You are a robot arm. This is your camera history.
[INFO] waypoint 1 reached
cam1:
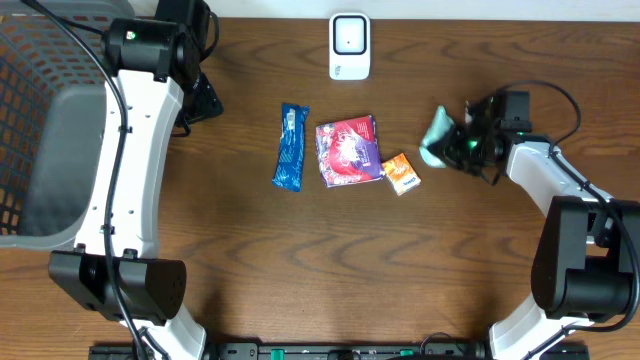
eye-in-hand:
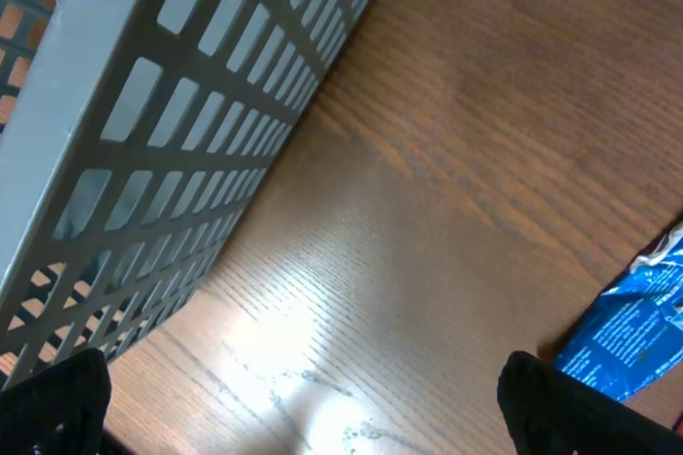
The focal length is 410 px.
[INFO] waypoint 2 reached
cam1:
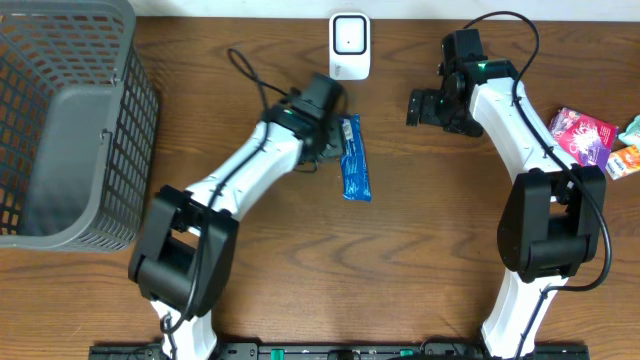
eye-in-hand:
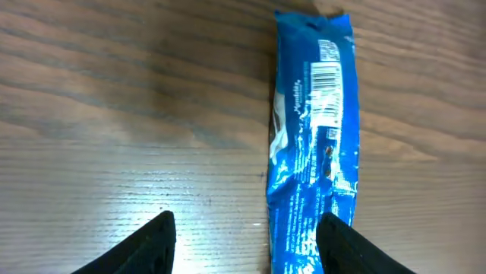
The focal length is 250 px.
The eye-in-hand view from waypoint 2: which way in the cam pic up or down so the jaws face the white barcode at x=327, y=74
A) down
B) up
B)
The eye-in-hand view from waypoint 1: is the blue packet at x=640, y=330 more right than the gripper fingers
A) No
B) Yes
B)
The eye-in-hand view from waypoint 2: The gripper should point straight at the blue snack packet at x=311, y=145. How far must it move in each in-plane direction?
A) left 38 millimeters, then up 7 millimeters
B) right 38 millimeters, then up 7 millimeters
B)
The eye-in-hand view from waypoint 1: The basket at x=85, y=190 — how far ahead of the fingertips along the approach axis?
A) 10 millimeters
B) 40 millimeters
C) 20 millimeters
B)
